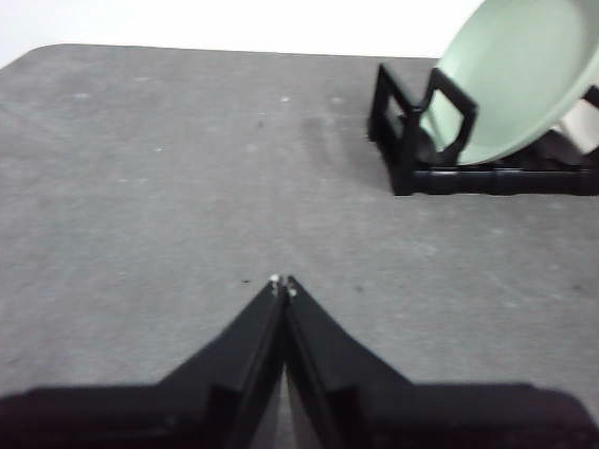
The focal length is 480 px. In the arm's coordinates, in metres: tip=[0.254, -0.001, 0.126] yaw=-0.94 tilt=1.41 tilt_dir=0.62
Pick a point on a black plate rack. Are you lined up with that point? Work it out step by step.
Black plate rack: at (548, 165)
Where the gripper would land if lowered vertically: below the image
Gap right in the image ~ 0.241 m
Gap up in the image ~ 0.286 m
Image right, in the arm's axes = (cos(yaw), sin(yaw)) = (cos(-0.94), sin(-0.94)) = (0.590, -0.808)
Image up, in the arm's axes = (-sin(yaw), cos(yaw)) = (0.808, 0.590)
Move = gap right * image right + gap up * image up = 0.241 * (0.590, -0.808) + 0.286 * (0.808, 0.590) = (0.373, -0.026) m
Target = tip + move = (0.254, -0.001) + (0.373, -0.026) = (0.627, -0.027) m
Distance to move = sqrt(0.373**2 + (-0.026)**2) = 0.374 m
Lined up (within 0.02 m)? 0.374 >= 0.02, so no
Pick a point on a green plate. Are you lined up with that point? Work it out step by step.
Green plate: at (527, 54)
Where the gripper would land if lowered vertically: below the image
Gap right in the image ~ 0.214 m
Gap up in the image ~ 0.328 m
Image right, in the arm's axes = (cos(yaw), sin(yaw)) = (cos(-0.94), sin(-0.94)) = (0.590, -0.808)
Image up, in the arm's axes = (-sin(yaw), cos(yaw)) = (0.808, 0.590)
Move = gap right * image right + gap up * image up = 0.214 * (0.590, -0.808) + 0.328 * (0.808, 0.590) = (0.391, 0.021) m
Target = tip + move = (0.254, -0.001) + (0.391, 0.021) = (0.645, 0.020) m
Distance to move = sqrt(0.391**2 + 0.021**2) = 0.392 m
Lined up (within 0.02 m)? 0.392 >= 0.02, so no
